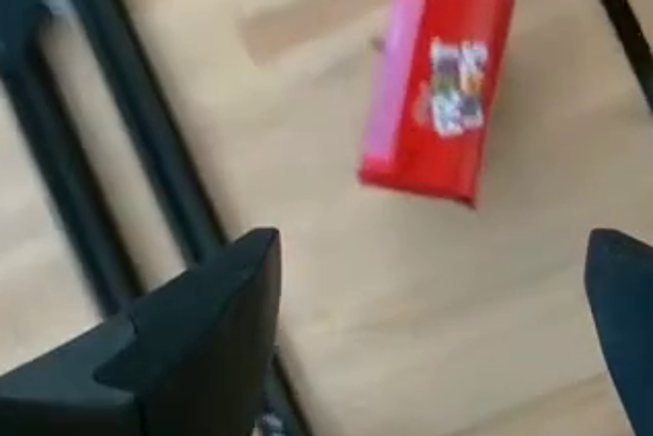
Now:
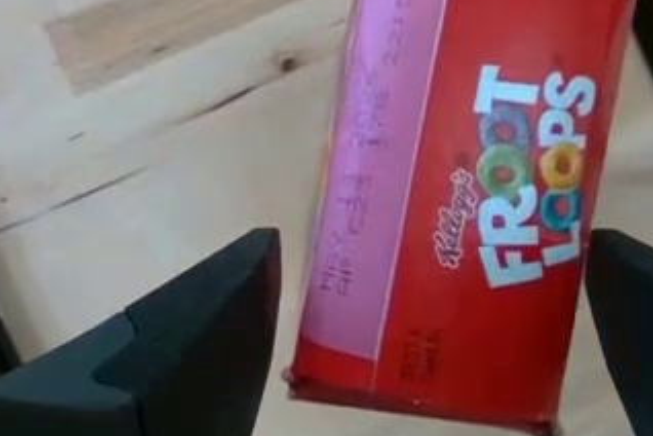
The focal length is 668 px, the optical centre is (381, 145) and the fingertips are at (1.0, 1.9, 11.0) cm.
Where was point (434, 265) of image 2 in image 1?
[414, 124]
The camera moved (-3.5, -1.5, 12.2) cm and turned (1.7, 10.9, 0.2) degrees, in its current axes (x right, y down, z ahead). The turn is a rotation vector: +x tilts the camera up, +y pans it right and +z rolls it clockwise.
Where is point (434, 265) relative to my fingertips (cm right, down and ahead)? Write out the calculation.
Match in image 1: (414, 124)
Lens distortion: small
Without the rotation = (414, 124) rotated by (-1.7, -10.9, -0.2) degrees = (286, 144)
Parallax in x = 286 - 434 = -148 px
Pixels from centre = 286 - 381 = -95 px
Depth = (focal length · move right - pixels from centre · move ahead) / parallax = (668 · (-3.5) - (-95) · 12.2) / (-148) = (-2338 - (-1159)) / (-148) = -1179 / (-148) = 8.0 cm
Right of the camera = (x - centre x) · depth / focal length = (434 - 381) · 8.0 / 668 = 0.6 cm
Down from the camera = (y - centre y) · depth / focal length = (265 - 145) · 8.0 / 668 = 1.4 cm
From the fingertips = (right, down, depth) - fingertips = (0.6, 1.4, 8.0) - (1.0, 1.9, 11.0) = (-0.4, -0.5, -3.0) cm
Between the fingers? maybe
